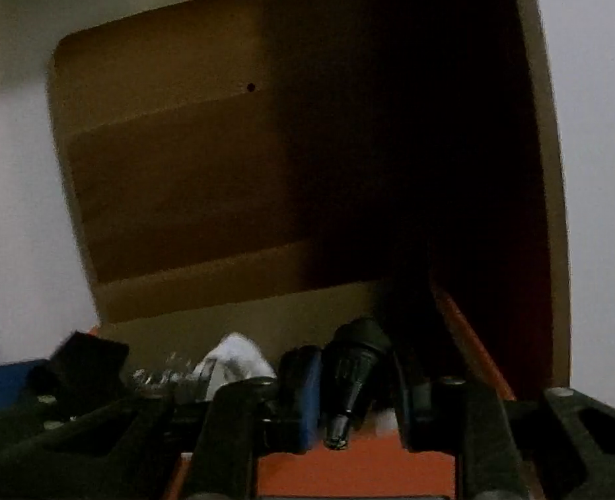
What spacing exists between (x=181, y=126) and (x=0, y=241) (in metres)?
0.22

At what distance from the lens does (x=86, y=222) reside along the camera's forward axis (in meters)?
0.41

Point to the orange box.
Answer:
[351,469]

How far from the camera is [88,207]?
0.41m

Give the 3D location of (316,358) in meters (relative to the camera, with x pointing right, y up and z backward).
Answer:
(0.002, -0.027, -0.121)

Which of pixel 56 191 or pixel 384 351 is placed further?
pixel 56 191

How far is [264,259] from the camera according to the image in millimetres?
427

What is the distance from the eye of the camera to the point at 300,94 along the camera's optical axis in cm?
40.0

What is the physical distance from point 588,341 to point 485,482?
0.47 metres

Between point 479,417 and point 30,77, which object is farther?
point 30,77

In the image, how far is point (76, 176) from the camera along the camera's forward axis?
1.328 ft

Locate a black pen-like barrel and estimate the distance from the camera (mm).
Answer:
(355,377), 115 mm

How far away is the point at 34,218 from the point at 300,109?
0.878 feet

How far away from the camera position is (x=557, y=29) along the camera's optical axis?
1.225 ft

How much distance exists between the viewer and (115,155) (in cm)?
40.1

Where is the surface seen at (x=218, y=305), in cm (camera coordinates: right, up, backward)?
(-7.0, -4.4, -39.3)

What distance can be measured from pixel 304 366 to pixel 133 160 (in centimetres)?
33.8

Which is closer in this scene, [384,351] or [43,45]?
[384,351]

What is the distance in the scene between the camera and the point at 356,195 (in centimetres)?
42.0
